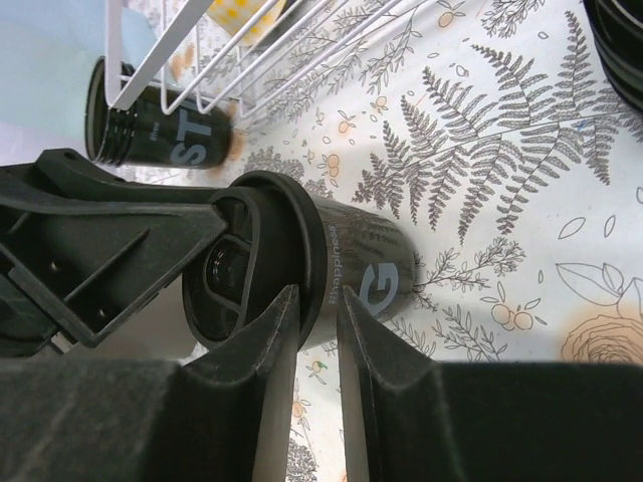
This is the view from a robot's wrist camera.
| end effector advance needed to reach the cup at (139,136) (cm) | 19 |
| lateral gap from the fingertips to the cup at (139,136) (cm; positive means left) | +15 |
